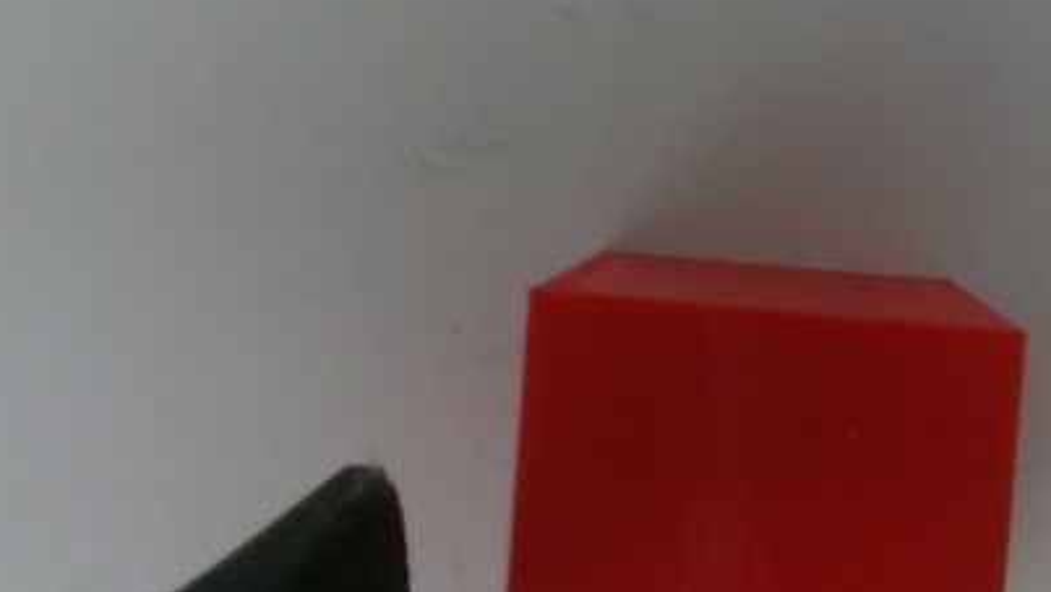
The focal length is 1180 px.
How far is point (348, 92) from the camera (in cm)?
16.8
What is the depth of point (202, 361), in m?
0.175
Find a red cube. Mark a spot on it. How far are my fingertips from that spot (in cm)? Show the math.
Where the fingertips would meet: pixel (762, 551), depth ≈ 11.9 cm
Red cube: pixel (775, 408), depth ≈ 11.8 cm
Ahead = object depth - fingertip depth = 11.8 - 11.9 = -0.1 cm
Right of the fingertips ≈ 0.1 cm
Down from the fingertips ≈ -1.4 cm
Distance = sqrt(ahead^2 + right^2 + down^2) = sqrt((-0.1)^2 + 0.1^2 + (-1.4)^2) = 1.4 cm
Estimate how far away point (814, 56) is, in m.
0.161
